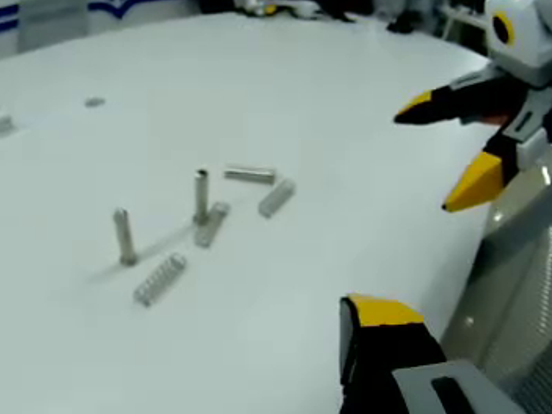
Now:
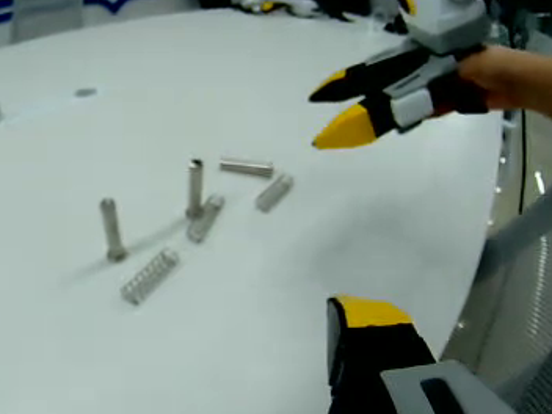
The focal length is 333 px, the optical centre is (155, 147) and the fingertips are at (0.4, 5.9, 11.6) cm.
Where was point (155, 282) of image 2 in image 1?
[165, 285]
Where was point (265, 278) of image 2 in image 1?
[271, 280]
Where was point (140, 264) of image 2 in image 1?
[151, 268]
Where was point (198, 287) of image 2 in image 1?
[207, 290]
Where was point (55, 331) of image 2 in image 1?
[70, 333]
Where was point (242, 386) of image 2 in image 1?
[249, 382]
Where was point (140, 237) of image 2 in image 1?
[150, 243]
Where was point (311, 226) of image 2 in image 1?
[312, 229]
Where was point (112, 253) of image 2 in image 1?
[124, 258]
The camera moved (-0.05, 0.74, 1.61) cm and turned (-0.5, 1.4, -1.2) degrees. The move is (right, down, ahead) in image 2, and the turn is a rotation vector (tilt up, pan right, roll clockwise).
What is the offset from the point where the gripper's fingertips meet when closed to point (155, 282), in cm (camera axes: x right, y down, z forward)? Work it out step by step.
In image 1: (165, 285)
Lens distortion: small
With the camera's turn undone = (165, 285) rotated by (0.5, -1.4, 1.2) degrees = (154, 282)
Disparity in x = 154 - 155 = -1 px, too small to triangulate
Depth by eye ≈ 24.2 cm
Right of the camera ≈ 0.0 cm
Down from the camera ≈ 10.4 cm
From the fingertips = (right, down, depth) - fingertips = (0.0, 10.4, 24.2) - (0.4, 5.9, 11.6) = (-0.4, 4.5, 12.6) cm
Is that point where the fingertips would close? no
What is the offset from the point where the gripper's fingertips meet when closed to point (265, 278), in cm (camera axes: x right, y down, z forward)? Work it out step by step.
In image 1: (271, 280)
Lens distortion: too large to triangulate
Depth by eye ≈ 23.7 cm
Right of the camera ≈ 8.7 cm
Down from the camera ≈ 10.3 cm
From the fingertips = (right, down, depth) - fingertips = (8.7, 10.3, 23.7) - (0.4, 5.9, 11.6) = (8.3, 4.4, 12.1) cm
Is that point where the fingertips would close? no
